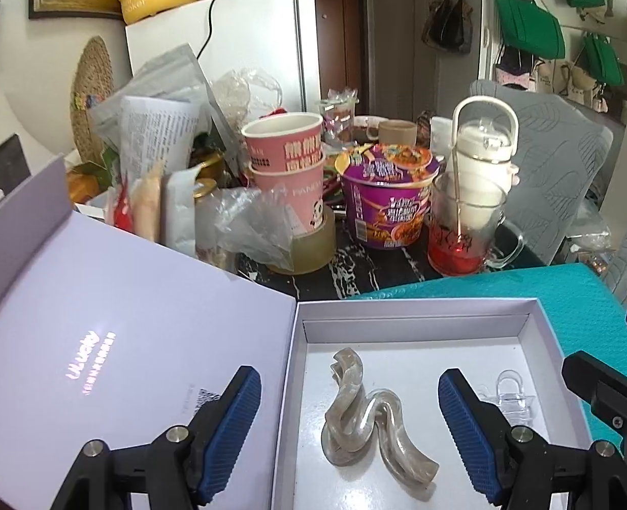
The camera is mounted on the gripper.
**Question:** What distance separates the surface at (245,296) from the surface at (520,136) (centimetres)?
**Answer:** approx 68.2 cm

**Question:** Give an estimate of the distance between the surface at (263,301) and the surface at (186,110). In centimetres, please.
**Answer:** Straight line: 25.4 cm.

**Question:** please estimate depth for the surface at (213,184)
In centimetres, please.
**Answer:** It's 35.3 cm away.

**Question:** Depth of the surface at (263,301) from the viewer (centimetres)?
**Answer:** Estimated at 22.8 cm.

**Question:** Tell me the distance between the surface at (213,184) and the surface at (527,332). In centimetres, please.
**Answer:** Around 36.9 cm, point to point.

